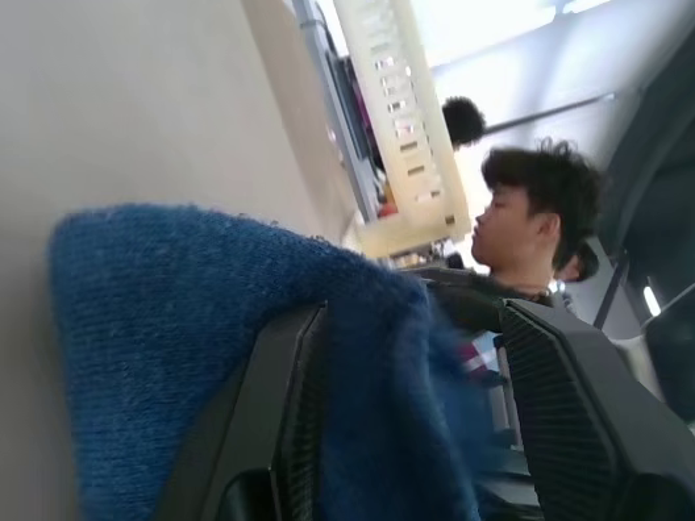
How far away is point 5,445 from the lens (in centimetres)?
7.1

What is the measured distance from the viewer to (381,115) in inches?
14.69

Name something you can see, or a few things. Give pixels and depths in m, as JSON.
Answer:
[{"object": "sock", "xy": [183, 342], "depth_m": 0.088}, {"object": "person", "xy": [537, 212], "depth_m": 0.898}]

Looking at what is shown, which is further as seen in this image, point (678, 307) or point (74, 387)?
point (678, 307)

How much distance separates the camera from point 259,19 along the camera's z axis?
0.37 meters

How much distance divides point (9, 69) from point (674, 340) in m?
0.20

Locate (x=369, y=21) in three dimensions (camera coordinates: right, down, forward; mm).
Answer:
(15, -163, 356)

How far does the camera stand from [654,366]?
0.588ft

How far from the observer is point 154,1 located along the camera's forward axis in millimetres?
179

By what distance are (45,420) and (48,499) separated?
0.01 m

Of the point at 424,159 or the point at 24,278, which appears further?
the point at 424,159

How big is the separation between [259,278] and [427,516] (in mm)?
55

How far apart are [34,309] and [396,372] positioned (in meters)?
0.06

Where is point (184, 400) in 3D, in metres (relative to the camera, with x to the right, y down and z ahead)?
(-0.027, 0.023, 0.087)

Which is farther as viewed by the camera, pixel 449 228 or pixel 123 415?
pixel 449 228

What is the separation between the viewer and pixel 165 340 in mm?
87

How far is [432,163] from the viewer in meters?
0.37

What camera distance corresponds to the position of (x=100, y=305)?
0.09 m
